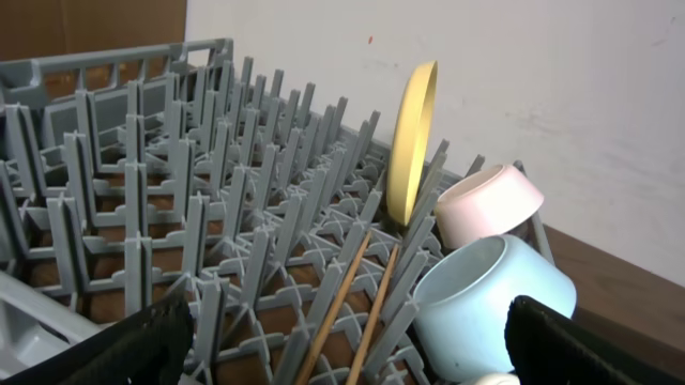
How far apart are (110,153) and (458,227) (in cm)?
38.3

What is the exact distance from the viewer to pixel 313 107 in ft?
2.099

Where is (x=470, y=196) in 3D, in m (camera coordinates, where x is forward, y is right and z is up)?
(0.349, 0.125, -0.003)

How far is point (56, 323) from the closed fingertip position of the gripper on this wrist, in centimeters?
12.7

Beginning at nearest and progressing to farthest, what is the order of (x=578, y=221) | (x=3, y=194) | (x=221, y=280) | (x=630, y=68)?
1. (x=221, y=280)
2. (x=3, y=194)
3. (x=630, y=68)
4. (x=578, y=221)

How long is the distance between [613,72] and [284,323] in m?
0.537

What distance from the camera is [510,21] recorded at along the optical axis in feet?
1.601

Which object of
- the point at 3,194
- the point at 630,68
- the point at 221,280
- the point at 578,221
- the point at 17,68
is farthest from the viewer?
the point at 578,221

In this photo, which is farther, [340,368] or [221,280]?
[340,368]

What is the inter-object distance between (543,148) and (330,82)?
36.6cm

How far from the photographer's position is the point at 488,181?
1.146 ft

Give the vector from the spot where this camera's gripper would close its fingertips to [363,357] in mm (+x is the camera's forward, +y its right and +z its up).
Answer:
(162, 14, -88)

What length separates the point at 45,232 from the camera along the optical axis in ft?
0.917

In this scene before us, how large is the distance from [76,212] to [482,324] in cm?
25.6

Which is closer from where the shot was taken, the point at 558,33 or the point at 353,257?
the point at 353,257

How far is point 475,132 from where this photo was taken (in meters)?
0.567

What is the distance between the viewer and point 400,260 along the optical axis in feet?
1.108

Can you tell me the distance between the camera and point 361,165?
0.531 metres

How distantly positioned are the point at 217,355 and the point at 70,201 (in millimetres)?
132

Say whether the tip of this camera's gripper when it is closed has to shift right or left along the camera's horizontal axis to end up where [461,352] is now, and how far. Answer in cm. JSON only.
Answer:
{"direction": "right", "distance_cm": 7.4}

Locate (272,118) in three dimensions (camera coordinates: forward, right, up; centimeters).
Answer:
(48.2, -10.1, 10.4)

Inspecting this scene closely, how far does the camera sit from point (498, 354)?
0.674 feet

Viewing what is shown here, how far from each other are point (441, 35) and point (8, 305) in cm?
55.4

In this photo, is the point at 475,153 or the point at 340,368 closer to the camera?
the point at 340,368

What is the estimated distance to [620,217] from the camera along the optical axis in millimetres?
552

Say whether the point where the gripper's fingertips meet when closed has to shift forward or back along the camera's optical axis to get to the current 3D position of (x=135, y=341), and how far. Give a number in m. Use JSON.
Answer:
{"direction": "back", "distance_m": 0.023}

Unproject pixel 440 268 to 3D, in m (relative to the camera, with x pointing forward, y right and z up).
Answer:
(0.287, 0.078, -0.062)
